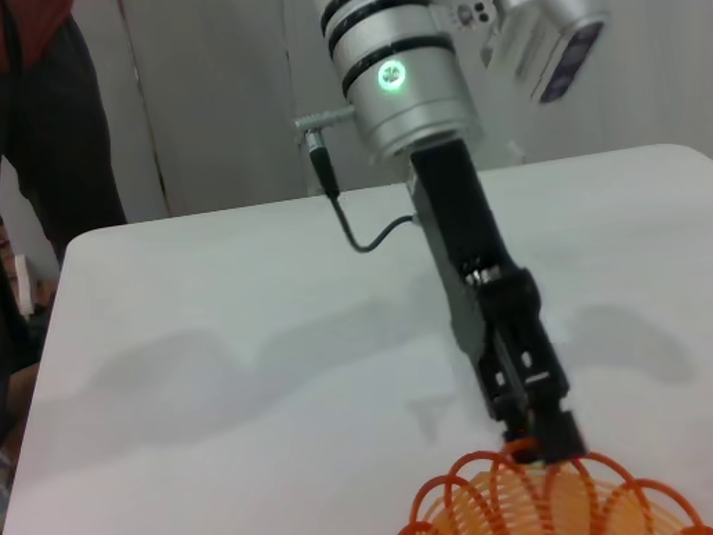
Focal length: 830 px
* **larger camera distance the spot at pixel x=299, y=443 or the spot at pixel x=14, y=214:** The spot at pixel x=14, y=214.
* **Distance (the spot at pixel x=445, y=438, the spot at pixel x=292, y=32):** 56.5 inches.
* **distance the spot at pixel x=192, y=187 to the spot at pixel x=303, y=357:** 59.2 inches.
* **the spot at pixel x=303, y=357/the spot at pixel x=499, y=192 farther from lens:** The spot at pixel x=499, y=192.
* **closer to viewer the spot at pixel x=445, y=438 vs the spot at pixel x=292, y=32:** The spot at pixel x=445, y=438.
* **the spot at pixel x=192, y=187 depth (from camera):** 78.8 inches.
